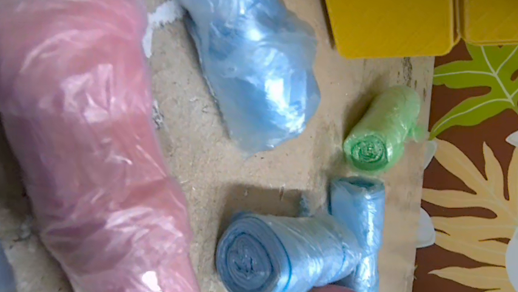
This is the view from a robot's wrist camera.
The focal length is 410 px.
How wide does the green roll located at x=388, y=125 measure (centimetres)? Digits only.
3.6
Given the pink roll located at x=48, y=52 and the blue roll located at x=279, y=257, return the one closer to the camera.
pink roll
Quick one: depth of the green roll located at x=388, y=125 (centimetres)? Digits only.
30.6
